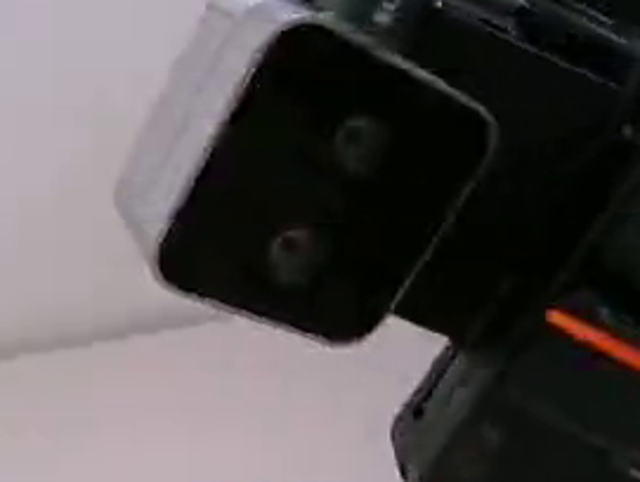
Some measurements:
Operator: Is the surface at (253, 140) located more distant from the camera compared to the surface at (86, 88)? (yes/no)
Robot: No
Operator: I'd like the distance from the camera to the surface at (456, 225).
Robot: About 162 mm
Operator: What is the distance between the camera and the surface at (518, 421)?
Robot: About 151 mm
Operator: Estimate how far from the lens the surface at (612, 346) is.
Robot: About 130 mm
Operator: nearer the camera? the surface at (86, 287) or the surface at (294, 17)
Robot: The surface at (294, 17)
